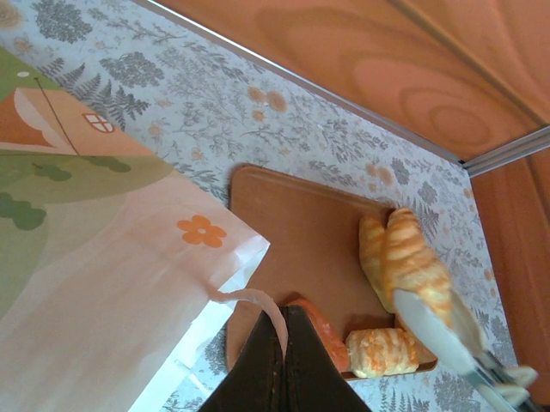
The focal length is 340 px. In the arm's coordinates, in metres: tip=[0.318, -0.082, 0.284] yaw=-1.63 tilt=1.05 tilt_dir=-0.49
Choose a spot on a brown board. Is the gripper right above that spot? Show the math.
Brown board: pixel (308, 219)
Where the gripper would land: (105, 351)
Error right in the image: about 0.238 m
Error up in the image: about 0.182 m
Image right, in the arm's axes = (cos(yaw), sin(yaw)) = (cos(-1.63), sin(-1.63)) = (-0.059, -0.998)
Image up, in the arm's axes = (-sin(yaw), cos(yaw)) = (0.998, -0.059)
Move = error right * image right + error up * image up = 0.238 * (-0.059, -0.998) + 0.182 * (0.998, -0.059) = (0.168, -0.248) m
Target = tip + move = (0.318, -0.082) + (0.168, -0.248) = (0.486, -0.330) m
Distance to move = sqrt(0.168^2 + (-0.248)^2) = 0.300 m
Lined up (within 0.02 m)? 0.300 >= 0.02, so no
